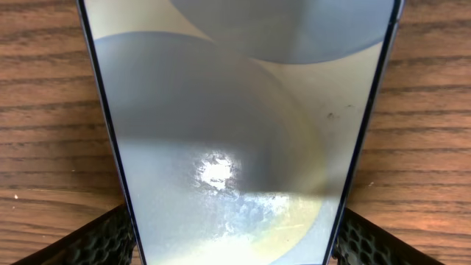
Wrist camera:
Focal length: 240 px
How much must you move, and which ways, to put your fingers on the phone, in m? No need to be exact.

right 0.00 metres, up 0.06 metres and back 0.01 metres

